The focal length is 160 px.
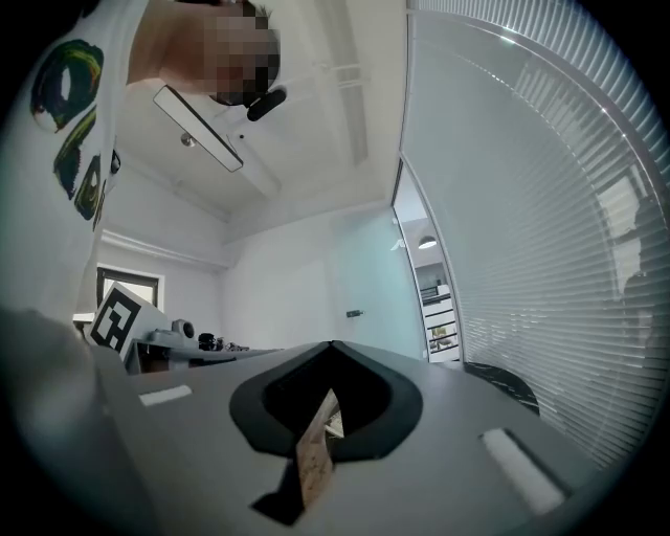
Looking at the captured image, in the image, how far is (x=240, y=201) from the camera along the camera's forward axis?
270.0cm

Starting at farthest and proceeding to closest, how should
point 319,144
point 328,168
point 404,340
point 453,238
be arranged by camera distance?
1. point 328,168
2. point 319,144
3. point 404,340
4. point 453,238

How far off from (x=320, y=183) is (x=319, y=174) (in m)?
0.231

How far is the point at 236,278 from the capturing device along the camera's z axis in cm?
242.6

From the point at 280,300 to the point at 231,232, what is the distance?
5.727 ft

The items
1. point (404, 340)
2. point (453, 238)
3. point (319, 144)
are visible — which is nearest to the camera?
point (453, 238)

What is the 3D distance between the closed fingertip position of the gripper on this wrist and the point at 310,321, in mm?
2038

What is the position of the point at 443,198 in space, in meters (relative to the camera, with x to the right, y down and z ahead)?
(0.681, -0.419, 0.836)

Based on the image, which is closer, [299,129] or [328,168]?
[299,129]

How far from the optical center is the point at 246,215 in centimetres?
271.9

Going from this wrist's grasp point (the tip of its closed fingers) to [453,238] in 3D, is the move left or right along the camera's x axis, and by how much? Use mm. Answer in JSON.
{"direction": "right", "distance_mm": 738}

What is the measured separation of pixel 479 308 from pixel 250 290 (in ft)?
8.791

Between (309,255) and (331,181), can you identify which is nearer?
(309,255)

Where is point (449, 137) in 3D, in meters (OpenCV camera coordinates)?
(0.588, -0.653, 0.569)

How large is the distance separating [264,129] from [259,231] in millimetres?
1591

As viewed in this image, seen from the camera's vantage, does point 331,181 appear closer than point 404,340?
No

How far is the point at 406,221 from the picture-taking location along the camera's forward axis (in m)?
2.286

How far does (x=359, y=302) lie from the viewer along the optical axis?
191.3 cm

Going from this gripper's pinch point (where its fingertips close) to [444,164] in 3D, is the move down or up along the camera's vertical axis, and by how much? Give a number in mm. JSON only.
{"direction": "up", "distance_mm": 627}

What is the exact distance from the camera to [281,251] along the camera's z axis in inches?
91.43

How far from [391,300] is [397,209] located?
1.256 m

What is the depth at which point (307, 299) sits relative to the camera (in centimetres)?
206.7

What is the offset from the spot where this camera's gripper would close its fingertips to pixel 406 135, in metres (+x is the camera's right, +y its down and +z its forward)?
(0.589, -1.102, 0.896)

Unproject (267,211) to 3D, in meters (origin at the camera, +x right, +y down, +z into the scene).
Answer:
(-1.193, -0.943, 2.605)

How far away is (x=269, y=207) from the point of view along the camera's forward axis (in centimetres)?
261.5

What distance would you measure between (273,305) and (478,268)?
2290 mm

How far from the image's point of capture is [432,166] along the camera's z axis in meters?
0.834
